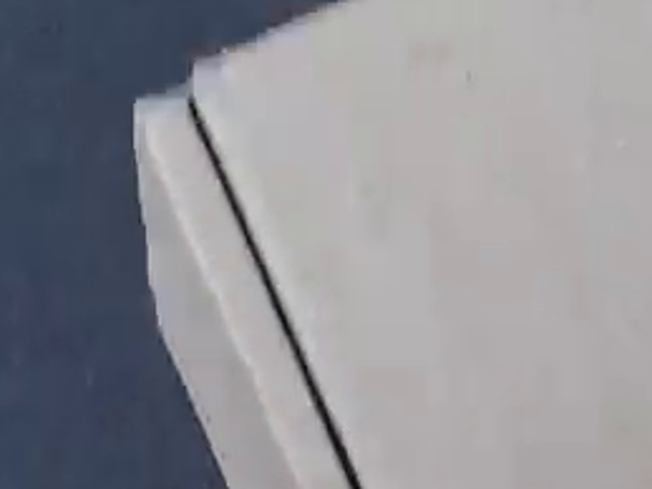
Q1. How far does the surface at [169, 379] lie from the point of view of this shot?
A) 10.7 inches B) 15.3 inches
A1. A

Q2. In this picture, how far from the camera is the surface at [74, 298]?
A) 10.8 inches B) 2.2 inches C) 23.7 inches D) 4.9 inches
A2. A

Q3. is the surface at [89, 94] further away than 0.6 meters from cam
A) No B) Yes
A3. A

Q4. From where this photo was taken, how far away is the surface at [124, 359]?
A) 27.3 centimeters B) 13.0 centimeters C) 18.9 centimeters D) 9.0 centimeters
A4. A

